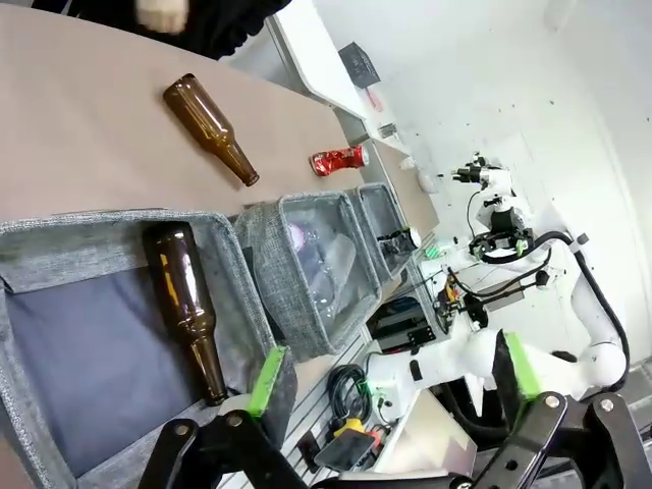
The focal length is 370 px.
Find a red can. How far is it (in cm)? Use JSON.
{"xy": [338, 159], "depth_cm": 81.3}
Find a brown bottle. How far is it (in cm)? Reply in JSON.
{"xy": [185, 307], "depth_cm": 34.3}
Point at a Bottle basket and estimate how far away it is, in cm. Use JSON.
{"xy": [61, 250], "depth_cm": 26.7}
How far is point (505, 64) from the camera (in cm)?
275.3
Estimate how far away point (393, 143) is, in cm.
236.8
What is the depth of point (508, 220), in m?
0.790
